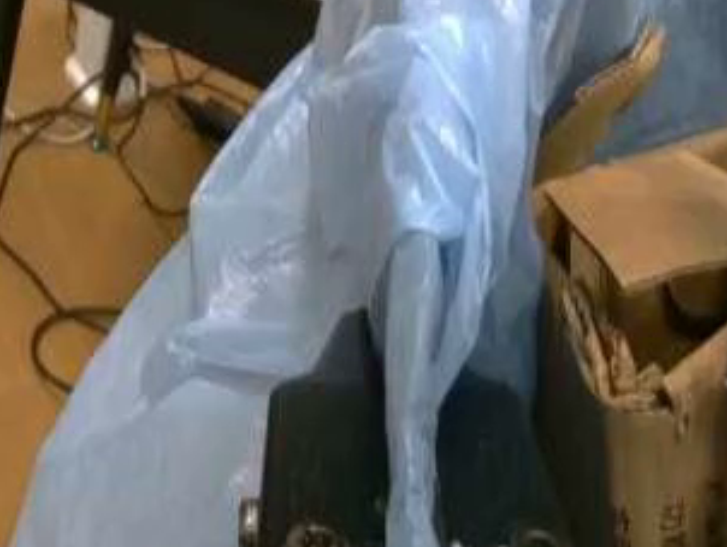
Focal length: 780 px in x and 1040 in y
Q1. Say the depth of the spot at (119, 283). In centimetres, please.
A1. roughly 113.4 centimetres

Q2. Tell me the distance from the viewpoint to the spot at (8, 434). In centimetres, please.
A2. roughly 94.9 centimetres

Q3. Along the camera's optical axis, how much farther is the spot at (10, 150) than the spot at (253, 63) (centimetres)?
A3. roughly 88.9 centimetres

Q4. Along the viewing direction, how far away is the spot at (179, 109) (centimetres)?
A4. roughly 138.6 centimetres

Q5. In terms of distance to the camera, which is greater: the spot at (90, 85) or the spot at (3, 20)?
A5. the spot at (90, 85)

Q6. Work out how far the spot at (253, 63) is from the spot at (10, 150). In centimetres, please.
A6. roughly 102.2 centimetres

